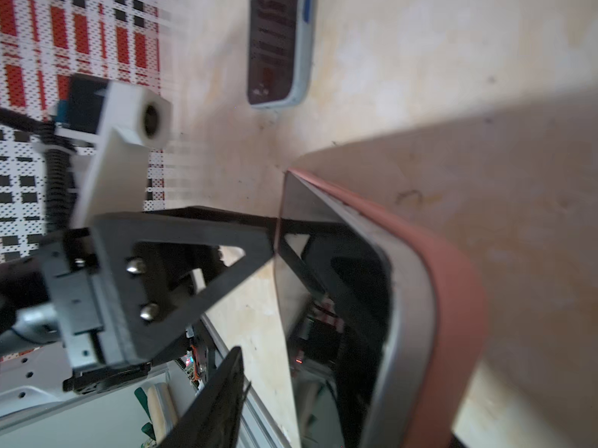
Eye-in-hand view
(1) Tell me the sideways distance I'd have to cover to line up with the phone at pixel (281, 14).
Solution: 0.5 inches to the left.
(2) Up or down in the image to point at the phone at pixel (281, 14)?
A: down
B: up
Solution: B: up
(3) What's the camera's distance to the phone at pixel (281, 14)?
A: 6.4 inches
B: 9.1 inches
Solution: A: 6.4 inches
